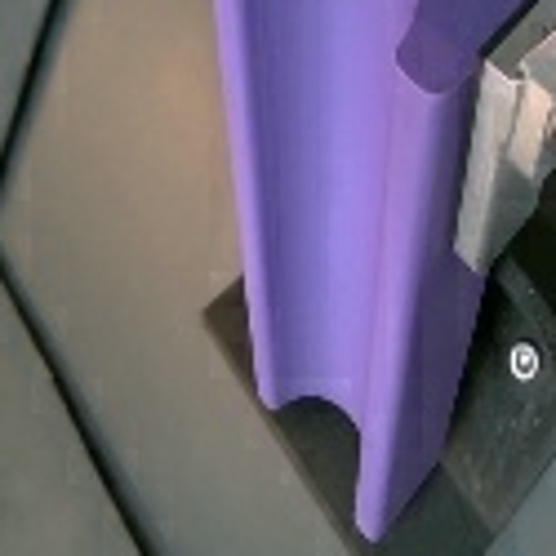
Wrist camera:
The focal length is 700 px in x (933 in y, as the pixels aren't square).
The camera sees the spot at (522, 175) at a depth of 11.3 centimetres.
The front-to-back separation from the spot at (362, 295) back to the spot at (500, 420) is 4.1 centimetres.
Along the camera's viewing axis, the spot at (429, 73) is 10.7 centimetres out.
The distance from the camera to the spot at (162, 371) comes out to 34.7 centimetres.
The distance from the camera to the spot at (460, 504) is 24.5 centimetres.
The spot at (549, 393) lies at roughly 22.4 centimetres from the camera.
